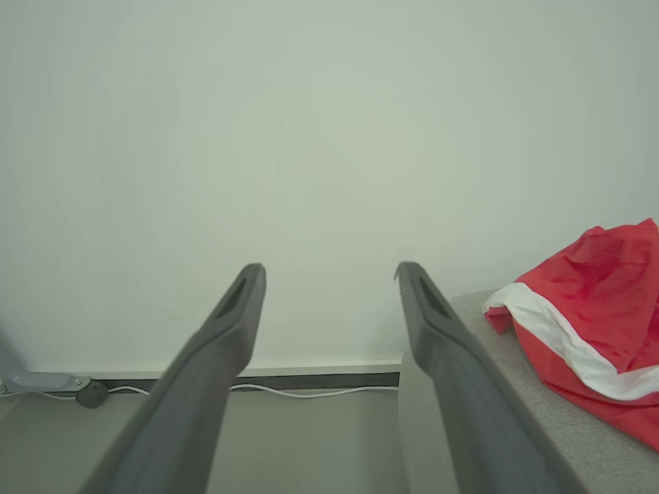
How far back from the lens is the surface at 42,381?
approx. 72.6 cm

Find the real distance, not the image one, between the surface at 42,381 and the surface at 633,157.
approx. 117.7 cm

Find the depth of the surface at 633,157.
approx. 46.4 cm

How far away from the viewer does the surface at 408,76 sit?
approx. 44.5 cm

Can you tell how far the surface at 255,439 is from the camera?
approx. 63.1 cm

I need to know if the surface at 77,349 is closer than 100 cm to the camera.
yes

